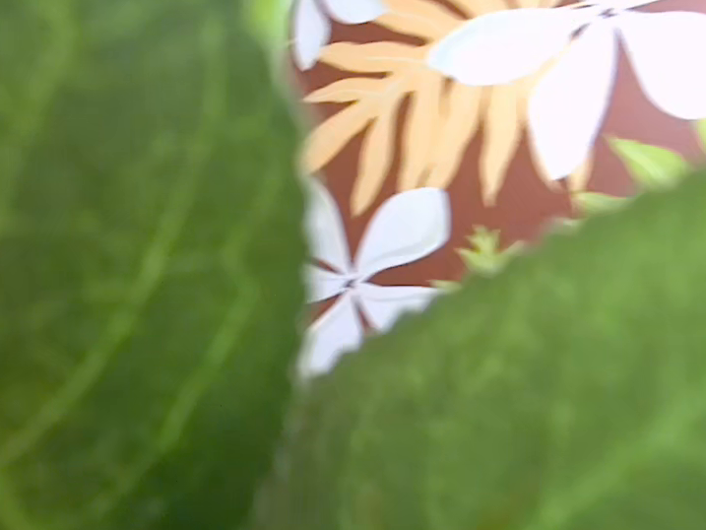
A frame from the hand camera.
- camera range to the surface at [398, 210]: 72.4 cm
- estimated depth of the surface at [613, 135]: 72.0 cm
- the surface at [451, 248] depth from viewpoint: 72.4 cm
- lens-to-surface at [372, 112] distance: 72.1 cm
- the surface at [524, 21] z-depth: 71.7 cm
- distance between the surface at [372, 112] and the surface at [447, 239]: 14.2 cm
